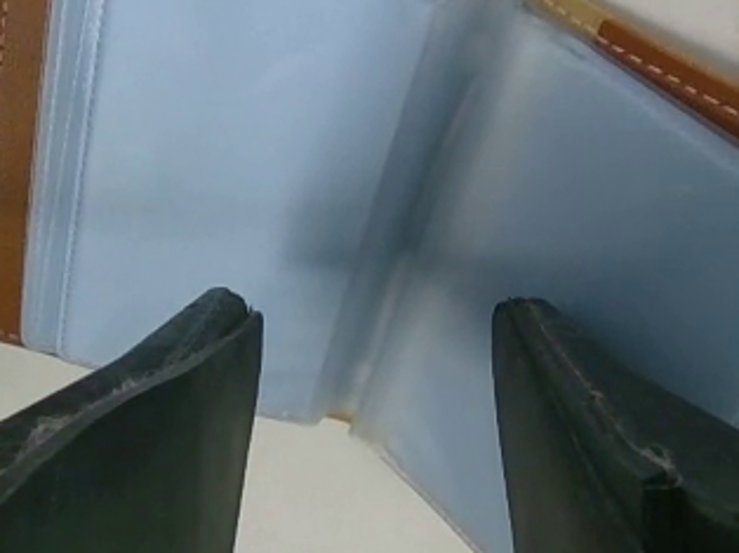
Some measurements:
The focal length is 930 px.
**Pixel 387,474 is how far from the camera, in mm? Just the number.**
204

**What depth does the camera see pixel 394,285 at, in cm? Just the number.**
17.0

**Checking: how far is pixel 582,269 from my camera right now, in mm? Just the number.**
146

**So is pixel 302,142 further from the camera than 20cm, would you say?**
No.

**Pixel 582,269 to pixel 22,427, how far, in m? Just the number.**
0.089

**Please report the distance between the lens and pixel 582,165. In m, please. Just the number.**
0.140

